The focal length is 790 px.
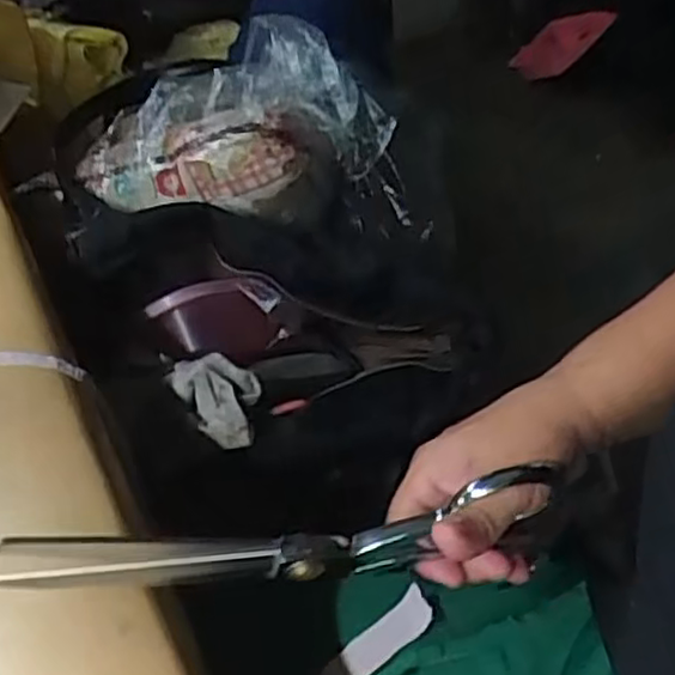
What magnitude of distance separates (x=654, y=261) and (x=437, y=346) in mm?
1473

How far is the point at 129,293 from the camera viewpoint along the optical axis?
0.58 metres

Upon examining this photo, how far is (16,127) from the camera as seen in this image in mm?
651

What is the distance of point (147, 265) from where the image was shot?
0.59m

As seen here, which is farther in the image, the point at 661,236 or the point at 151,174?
the point at 661,236

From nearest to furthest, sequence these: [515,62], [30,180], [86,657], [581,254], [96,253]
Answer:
[86,657]
[96,253]
[30,180]
[581,254]
[515,62]

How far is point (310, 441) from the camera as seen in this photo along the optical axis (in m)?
0.54

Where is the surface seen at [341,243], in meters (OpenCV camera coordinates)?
(0.003, -0.071, 0.604)

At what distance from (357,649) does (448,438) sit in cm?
15.2

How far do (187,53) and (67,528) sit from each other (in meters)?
0.79

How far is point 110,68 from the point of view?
0.82m

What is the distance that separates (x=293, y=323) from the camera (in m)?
0.65

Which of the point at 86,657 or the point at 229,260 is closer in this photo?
the point at 86,657

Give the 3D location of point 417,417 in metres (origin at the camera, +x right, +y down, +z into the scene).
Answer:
(0.058, 0.058, 0.573)

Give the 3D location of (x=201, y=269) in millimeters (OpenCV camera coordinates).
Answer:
(-105, -52, 613)

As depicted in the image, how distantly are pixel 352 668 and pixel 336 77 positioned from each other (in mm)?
398

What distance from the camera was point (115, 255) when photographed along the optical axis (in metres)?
0.58

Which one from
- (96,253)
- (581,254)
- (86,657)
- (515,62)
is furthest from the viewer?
(515,62)

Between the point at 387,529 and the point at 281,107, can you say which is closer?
the point at 387,529

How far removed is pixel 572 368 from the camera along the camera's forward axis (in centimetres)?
35.6

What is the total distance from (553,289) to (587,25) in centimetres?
68.1

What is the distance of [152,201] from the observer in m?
0.60

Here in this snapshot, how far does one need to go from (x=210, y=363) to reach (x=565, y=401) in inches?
9.76
